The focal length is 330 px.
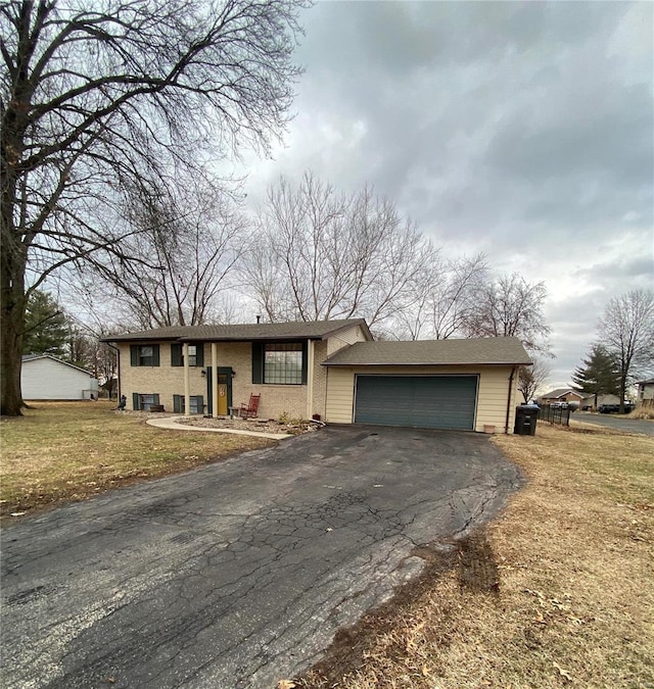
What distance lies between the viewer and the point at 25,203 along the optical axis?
250 inches

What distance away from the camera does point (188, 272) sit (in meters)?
10.2

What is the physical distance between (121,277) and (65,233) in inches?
83.1

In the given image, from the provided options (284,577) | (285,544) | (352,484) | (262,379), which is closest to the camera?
(284,577)

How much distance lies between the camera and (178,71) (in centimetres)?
861

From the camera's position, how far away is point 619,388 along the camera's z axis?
138 ft

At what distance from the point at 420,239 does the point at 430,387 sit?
45.9ft

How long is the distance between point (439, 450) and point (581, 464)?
2.85 m

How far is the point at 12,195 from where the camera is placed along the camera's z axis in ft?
20.7

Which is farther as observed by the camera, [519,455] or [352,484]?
[519,455]

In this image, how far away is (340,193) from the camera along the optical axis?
21.8 meters

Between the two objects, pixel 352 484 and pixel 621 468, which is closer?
pixel 352 484

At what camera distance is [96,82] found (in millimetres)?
8148

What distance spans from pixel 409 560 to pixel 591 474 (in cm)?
537

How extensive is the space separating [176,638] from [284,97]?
10.5 meters

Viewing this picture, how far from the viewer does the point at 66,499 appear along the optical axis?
4.45 meters

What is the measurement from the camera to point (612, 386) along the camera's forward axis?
42.7 meters

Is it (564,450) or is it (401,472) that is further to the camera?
(564,450)

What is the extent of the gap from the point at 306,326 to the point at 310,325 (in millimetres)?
305

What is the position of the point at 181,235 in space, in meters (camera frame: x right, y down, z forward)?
(-3.89, -2.92, 8.92)

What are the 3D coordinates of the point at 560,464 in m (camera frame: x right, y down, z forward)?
(4.88, 2.52, 6.99)

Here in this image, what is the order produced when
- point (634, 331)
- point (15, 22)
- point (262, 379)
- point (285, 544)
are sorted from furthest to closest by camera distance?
1. point (634, 331)
2. point (262, 379)
3. point (15, 22)
4. point (285, 544)

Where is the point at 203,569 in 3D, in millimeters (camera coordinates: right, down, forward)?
(-1038, 1895, 2818)
